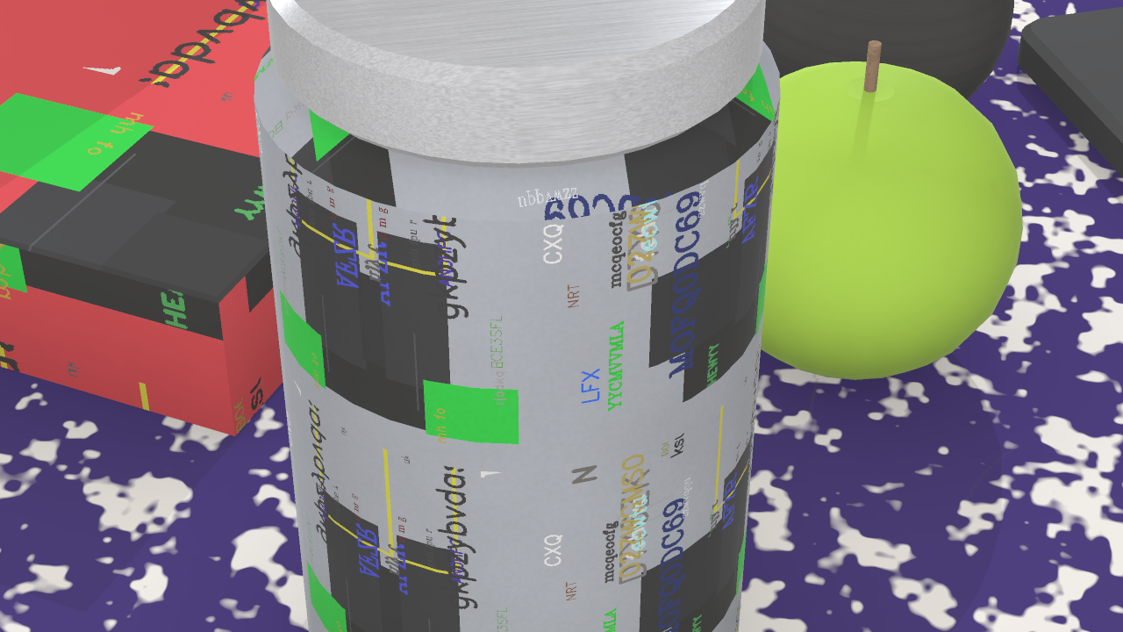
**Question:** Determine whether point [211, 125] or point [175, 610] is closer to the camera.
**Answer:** Point [175, 610]

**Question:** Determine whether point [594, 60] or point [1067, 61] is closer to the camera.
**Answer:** Point [594, 60]

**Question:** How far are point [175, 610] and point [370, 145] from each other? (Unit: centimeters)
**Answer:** 13.1 cm

